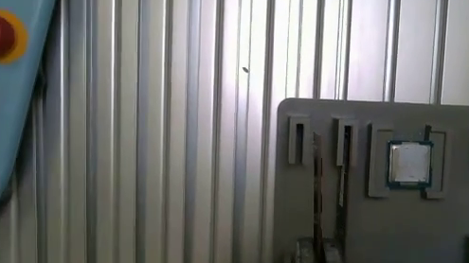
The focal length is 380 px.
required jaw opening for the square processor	3 centimeters
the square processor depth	29 centimeters
